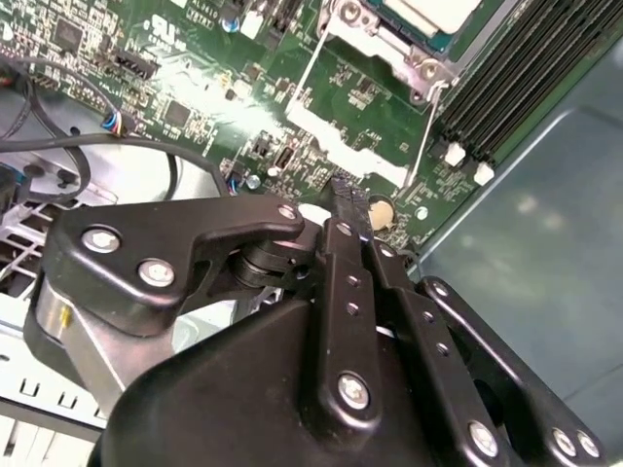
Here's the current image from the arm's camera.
Depth of the spot at (456, 30) from the viewer?
=> The spot at (456, 30) is at a depth of 172 millimeters.
checking depth order, the spot at (113, 363) or the spot at (422, 92) nearer the camera?
=> When the spot at (113, 363) and the spot at (422, 92) are compared by distance to the camera, the closer is the spot at (113, 363).
From this vantage point, how far off is the spot at (118, 307)?
=> In camera coordinates, the spot at (118, 307) has a depth of 66 millimeters.
